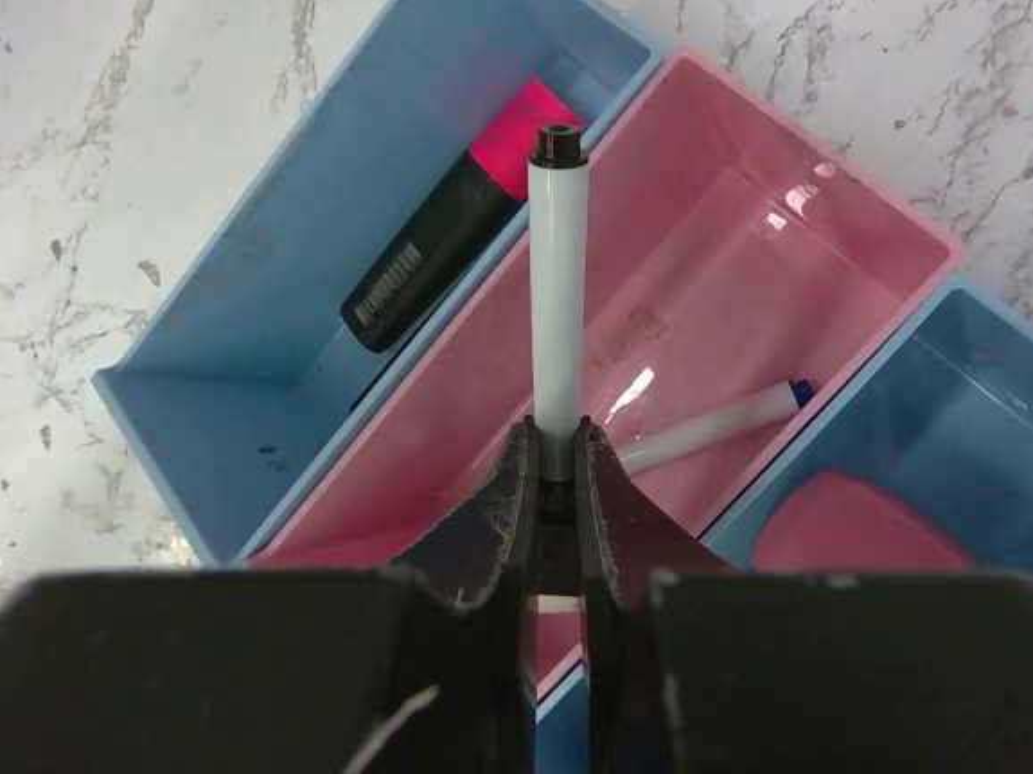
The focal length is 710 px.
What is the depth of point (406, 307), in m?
0.238
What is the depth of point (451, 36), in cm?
20.1
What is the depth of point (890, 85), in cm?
20.6
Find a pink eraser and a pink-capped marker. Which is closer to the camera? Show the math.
Pink eraser: at (861, 532), depth ~ 17.4 cm
Pink-capped marker: at (448, 227), depth ~ 23.1 cm
Compare the depths: 17.4 < 23.1
Answer: pink eraser
